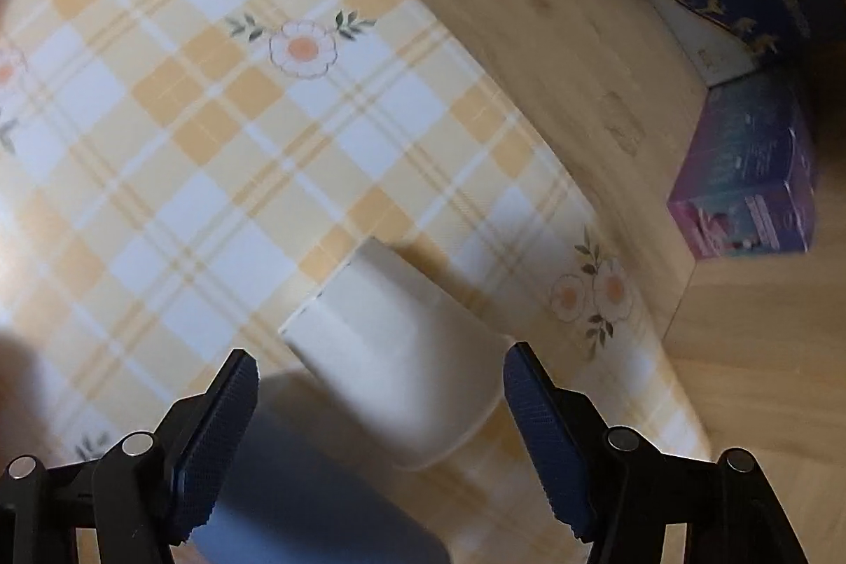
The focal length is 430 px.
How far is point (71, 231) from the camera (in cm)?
14.4
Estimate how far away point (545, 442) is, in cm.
7.7
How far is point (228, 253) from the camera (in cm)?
16.5
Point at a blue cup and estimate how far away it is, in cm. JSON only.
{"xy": [329, 549], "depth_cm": 10.9}
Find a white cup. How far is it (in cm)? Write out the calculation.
Pixel: (406, 353)
Endpoints: (347, 410), (455, 300)
Span in pixels = √((455 - 347)² + (410 - 300)²) = 154 px
Physical span ≈ 4.9 cm
Distance = focal length × physical span / span in pixels = 430 × 4.9 / 154 = 13.7 cm
